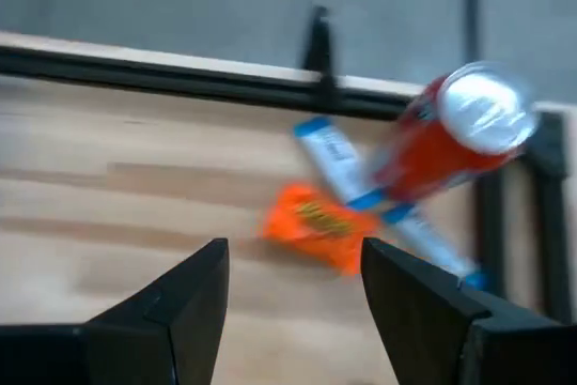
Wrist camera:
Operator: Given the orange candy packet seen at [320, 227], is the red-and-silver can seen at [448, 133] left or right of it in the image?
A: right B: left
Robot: A: right
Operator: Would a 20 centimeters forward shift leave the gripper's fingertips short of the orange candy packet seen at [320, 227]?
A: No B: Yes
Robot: A: No
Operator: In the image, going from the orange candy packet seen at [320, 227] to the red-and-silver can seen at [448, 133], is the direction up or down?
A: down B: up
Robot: B: up
